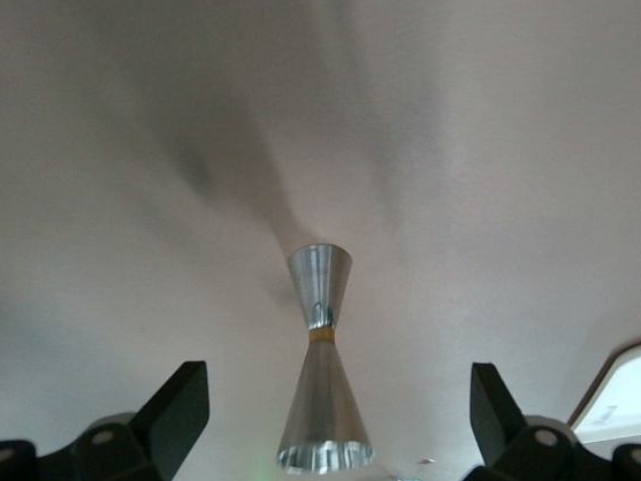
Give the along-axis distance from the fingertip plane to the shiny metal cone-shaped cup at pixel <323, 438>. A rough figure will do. ~3 cm
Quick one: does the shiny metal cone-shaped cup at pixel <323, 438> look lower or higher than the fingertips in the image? lower
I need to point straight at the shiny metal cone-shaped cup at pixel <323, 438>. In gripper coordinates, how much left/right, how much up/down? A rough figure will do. left by 1 cm, down by 4 cm
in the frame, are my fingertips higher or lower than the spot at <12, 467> higher
